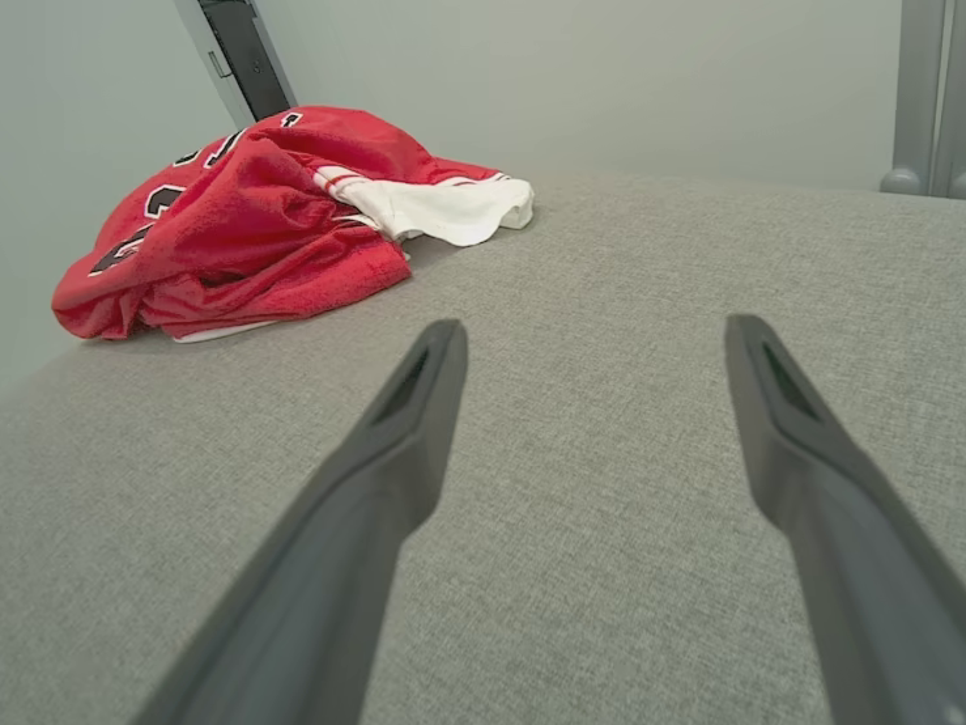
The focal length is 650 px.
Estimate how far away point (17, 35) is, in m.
0.681
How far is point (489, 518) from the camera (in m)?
0.230
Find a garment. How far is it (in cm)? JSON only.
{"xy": [258, 221], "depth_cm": 35.7}
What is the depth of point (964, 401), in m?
0.227
